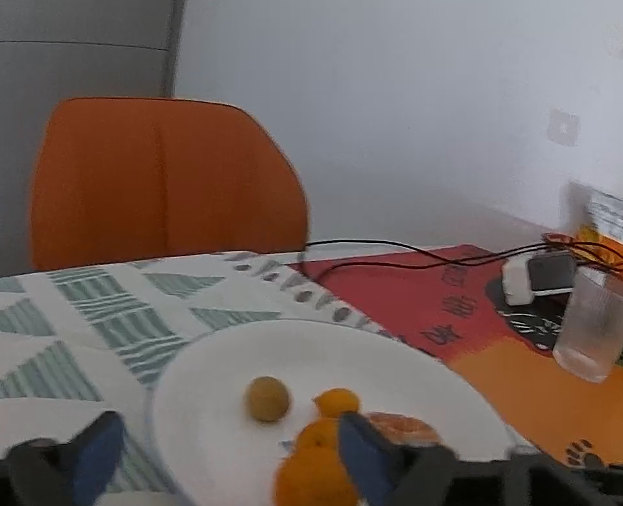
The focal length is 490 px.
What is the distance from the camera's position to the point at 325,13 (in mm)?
1091

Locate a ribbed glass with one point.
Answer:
[596, 324]

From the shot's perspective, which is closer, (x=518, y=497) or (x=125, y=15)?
(x=518, y=497)

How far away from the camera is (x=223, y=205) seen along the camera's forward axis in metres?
0.802

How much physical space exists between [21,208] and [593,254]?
1575 millimetres

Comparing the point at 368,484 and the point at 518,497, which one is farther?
the point at 368,484

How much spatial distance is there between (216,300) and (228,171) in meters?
0.429

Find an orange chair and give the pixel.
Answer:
(167, 178)

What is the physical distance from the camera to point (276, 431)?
0.883 feet

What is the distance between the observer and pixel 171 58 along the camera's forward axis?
1.594 m

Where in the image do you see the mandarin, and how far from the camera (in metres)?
[314,493], 0.189 metres

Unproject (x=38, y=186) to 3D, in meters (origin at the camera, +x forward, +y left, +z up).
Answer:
(0.548, 0.346, 0.095)

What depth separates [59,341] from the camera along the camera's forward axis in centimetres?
30.6

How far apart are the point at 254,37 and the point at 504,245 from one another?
2.959 feet

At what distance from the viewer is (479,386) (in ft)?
1.272

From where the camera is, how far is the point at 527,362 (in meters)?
0.453

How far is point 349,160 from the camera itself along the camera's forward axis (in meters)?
1.095

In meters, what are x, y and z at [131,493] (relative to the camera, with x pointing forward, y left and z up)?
(0.201, 0.085, -0.116)

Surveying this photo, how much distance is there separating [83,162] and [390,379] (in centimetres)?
51.6

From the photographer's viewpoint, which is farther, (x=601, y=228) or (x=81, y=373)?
(x=601, y=228)
